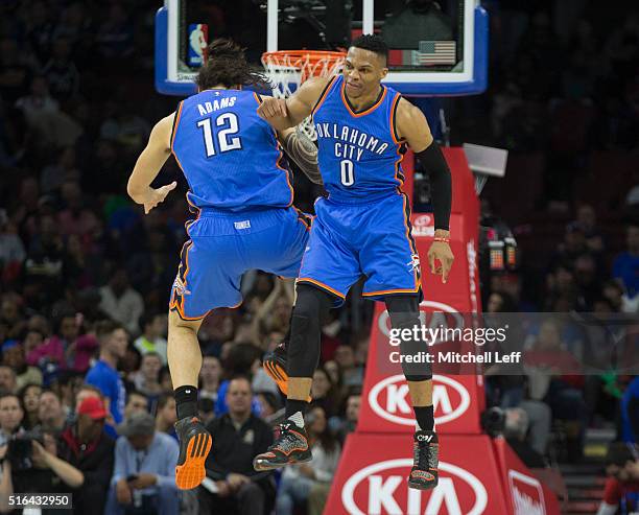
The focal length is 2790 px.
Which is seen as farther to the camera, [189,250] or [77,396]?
[77,396]

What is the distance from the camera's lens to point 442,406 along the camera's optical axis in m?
19.4

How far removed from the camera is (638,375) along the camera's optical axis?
24859 mm

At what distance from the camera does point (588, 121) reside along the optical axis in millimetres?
35562

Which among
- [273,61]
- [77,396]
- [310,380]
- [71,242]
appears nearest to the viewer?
[310,380]

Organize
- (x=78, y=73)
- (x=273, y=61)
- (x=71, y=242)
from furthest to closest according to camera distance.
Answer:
(x=78, y=73), (x=71, y=242), (x=273, y=61)

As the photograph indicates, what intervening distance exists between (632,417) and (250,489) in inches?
153

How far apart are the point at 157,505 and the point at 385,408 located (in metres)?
3.43

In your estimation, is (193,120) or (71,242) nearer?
(193,120)

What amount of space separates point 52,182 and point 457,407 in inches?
598

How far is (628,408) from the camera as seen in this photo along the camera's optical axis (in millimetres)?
24516

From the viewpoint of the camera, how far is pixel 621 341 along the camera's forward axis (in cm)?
2602

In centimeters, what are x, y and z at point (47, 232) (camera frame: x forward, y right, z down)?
(3062, -298, -27)

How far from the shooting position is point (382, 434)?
63.7ft

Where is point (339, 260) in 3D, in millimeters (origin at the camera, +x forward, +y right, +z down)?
(15492, 113, 17)

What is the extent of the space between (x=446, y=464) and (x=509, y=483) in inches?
18.6

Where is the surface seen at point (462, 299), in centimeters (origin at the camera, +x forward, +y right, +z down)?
(1952, 100, 29)

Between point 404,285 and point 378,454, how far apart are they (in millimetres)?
3999

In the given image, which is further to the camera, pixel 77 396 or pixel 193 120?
pixel 77 396

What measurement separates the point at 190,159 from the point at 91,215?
54.6 feet

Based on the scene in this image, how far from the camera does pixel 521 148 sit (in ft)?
116

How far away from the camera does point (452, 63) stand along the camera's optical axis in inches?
767

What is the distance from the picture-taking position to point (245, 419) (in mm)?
22937
